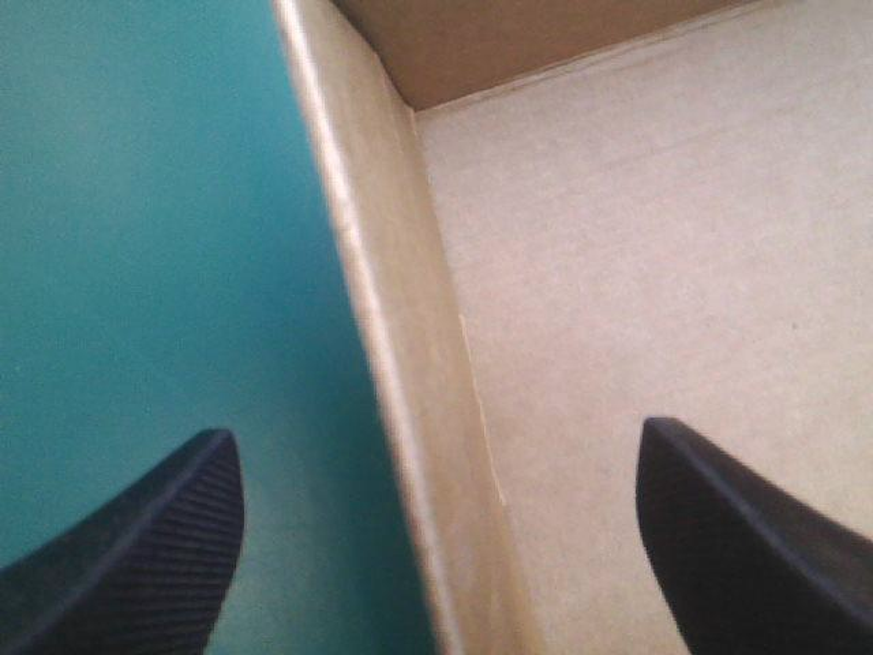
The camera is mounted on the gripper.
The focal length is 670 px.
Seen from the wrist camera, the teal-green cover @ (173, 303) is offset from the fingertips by 8 cm to the left.
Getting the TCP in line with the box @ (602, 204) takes 5 cm to the right and 3 cm up.
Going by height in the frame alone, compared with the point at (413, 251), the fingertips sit lower.
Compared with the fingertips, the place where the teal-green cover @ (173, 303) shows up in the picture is higher.
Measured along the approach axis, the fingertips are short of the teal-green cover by 8 cm.
